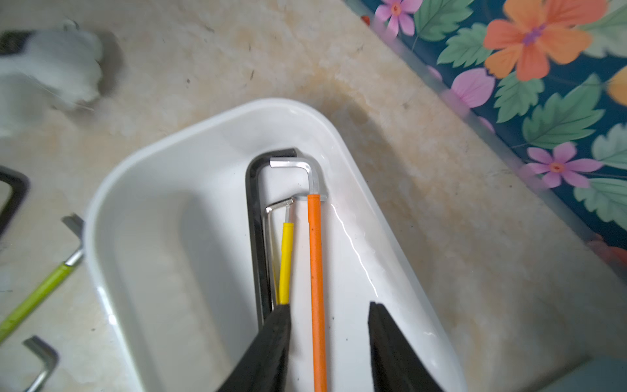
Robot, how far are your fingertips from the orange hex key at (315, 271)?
Approx. 9.0 cm.
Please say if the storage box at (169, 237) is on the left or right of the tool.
Left.
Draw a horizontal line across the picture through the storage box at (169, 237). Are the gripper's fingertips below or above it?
Below.
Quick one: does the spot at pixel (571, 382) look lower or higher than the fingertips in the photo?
Lower.
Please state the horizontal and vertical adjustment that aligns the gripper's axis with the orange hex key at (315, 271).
Left by 0.4 cm; down by 5.0 cm.
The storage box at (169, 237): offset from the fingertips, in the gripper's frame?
Left by 12.6 cm; down by 2.6 cm; forward by 8.4 cm.
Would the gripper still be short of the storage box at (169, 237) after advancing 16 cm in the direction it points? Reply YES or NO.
NO.
